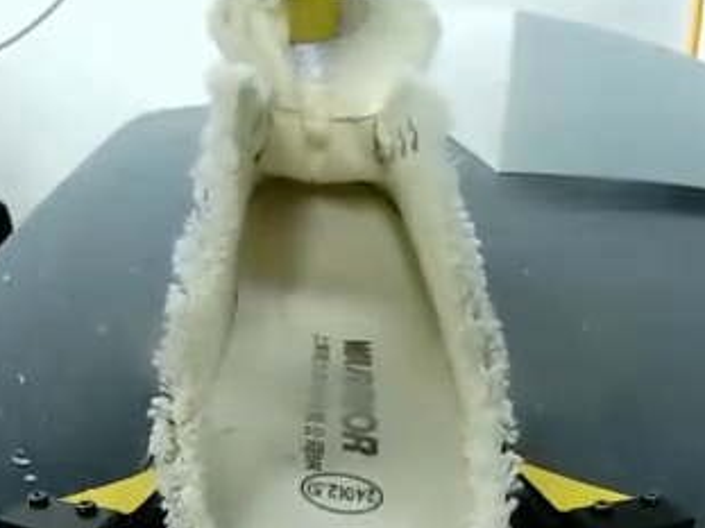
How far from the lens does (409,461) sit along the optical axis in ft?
0.32

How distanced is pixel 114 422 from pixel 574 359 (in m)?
0.18

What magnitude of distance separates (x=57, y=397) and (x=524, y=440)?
0.551 feet

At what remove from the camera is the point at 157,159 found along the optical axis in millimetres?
411

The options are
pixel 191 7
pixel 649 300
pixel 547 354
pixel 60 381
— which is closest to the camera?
pixel 60 381

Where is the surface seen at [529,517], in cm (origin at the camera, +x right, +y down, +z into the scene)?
(3.8, 5.3, 8.7)

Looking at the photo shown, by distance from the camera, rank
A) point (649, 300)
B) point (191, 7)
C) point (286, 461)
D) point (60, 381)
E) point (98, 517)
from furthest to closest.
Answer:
point (191, 7), point (649, 300), point (60, 381), point (286, 461), point (98, 517)

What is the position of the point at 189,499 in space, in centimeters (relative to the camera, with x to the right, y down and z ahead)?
(-2.9, 4.2, 7.5)

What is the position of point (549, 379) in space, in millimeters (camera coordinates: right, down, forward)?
(75, 43, 168)

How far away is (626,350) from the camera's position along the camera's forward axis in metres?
0.18

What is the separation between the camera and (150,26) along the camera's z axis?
1259 millimetres

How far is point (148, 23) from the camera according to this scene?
125.5 cm

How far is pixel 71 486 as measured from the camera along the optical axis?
0.12 meters

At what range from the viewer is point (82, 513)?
0.238ft

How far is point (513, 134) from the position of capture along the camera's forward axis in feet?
1.24

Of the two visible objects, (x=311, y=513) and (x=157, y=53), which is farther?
(x=157, y=53)

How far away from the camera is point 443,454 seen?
9.8 cm

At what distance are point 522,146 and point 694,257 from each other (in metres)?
0.17

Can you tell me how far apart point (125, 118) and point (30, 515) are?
157.7 cm

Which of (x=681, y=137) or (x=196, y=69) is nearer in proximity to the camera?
(x=681, y=137)

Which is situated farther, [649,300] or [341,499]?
[649,300]

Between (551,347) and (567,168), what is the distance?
27.2cm

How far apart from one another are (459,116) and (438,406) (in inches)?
15.59
